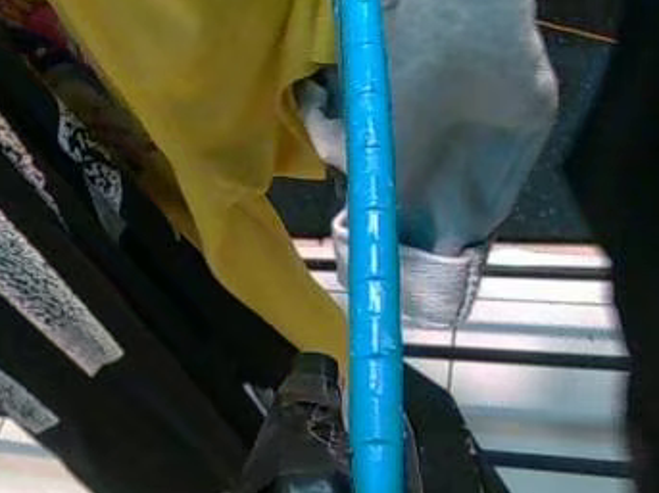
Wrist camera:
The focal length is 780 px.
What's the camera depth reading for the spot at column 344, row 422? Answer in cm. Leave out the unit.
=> 8.1
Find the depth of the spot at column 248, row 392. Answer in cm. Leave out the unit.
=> 45.6
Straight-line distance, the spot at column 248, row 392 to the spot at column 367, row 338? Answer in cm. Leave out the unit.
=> 39.3
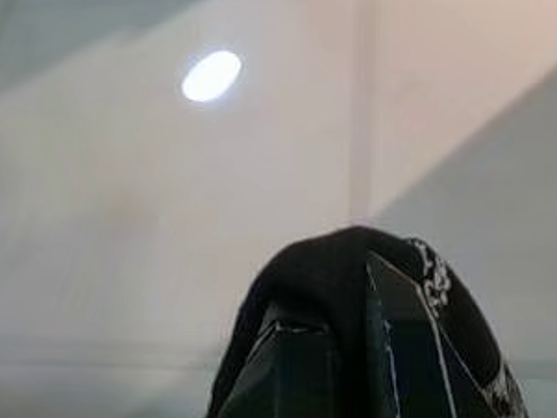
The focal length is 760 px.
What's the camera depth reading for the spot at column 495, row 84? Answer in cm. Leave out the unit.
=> 89.0
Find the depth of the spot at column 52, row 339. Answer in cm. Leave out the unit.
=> 83.3
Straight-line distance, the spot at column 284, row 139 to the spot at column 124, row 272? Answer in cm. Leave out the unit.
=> 23.9
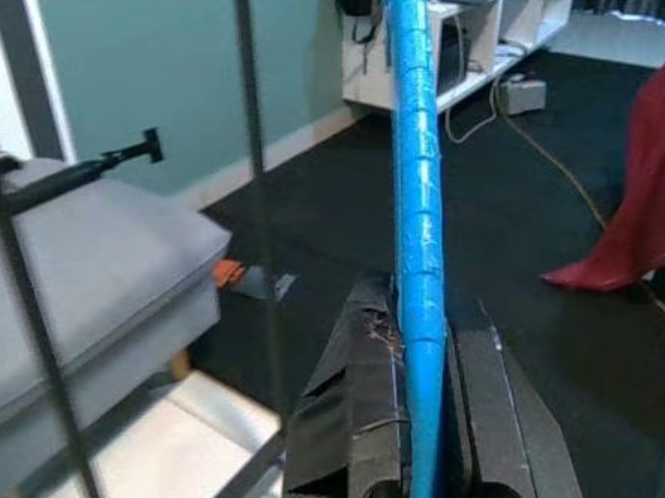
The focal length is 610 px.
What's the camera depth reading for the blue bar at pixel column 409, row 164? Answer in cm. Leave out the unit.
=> 9.2
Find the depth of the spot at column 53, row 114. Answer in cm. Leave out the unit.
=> 124.8
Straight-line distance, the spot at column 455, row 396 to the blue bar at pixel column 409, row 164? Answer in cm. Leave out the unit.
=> 3.6
